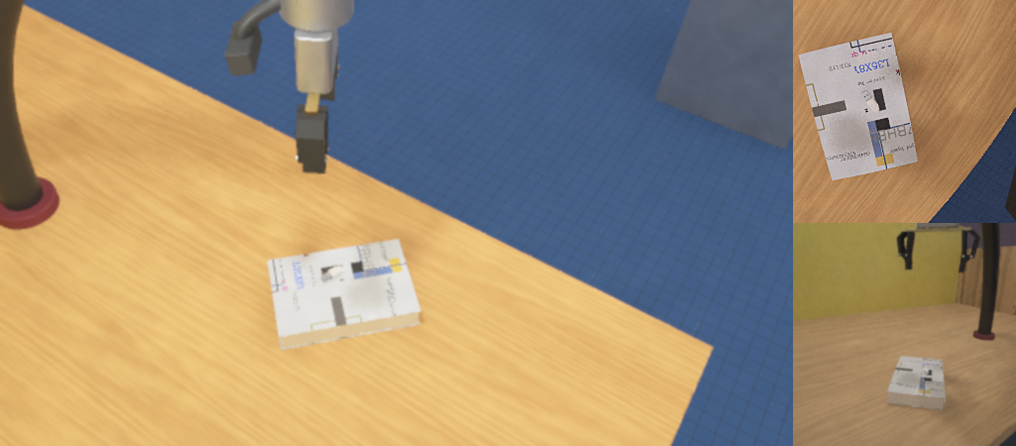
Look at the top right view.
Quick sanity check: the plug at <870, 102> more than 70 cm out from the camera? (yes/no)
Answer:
No.
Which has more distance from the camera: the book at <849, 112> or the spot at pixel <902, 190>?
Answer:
spot at pixel <902, 190>
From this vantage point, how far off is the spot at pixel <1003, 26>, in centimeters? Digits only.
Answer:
39.1
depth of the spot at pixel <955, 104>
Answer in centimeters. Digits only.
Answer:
40.4
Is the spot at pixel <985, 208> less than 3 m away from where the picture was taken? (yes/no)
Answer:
Yes.
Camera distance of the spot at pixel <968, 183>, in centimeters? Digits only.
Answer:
121.6
